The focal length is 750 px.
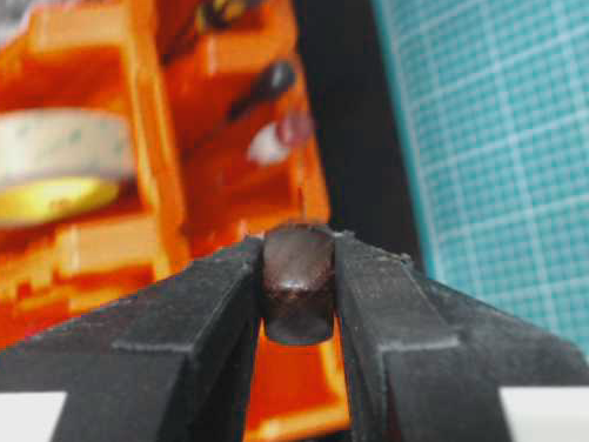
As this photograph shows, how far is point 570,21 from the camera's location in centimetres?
47.0

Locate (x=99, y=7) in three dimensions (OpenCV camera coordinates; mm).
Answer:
(-97, -106, 374)

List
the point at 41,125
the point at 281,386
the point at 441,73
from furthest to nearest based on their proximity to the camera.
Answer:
the point at 441,73 → the point at 281,386 → the point at 41,125

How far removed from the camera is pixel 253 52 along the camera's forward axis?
16.82 inches

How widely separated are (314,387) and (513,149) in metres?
0.21

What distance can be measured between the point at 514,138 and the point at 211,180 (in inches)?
8.24

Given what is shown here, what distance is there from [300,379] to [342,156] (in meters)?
0.23

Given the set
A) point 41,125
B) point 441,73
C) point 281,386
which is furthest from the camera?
point 441,73

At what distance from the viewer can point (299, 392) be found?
43.4cm

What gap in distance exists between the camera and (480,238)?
52.4 cm

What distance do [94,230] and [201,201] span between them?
0.19 m

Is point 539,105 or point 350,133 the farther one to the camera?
point 350,133

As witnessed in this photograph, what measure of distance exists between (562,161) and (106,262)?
0.30 meters

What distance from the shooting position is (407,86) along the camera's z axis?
1.862ft

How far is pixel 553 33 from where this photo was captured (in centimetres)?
47.9

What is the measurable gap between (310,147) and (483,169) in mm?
146

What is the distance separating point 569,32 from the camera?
47.1 cm

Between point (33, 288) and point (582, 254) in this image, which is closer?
point (33, 288)

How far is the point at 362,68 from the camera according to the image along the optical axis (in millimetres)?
599

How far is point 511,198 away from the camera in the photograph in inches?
19.87

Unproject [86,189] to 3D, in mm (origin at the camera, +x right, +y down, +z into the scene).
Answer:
(-113, -17, 410)

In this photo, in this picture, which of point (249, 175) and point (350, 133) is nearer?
point (249, 175)

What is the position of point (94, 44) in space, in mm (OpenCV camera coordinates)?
(-99, -88, 373)
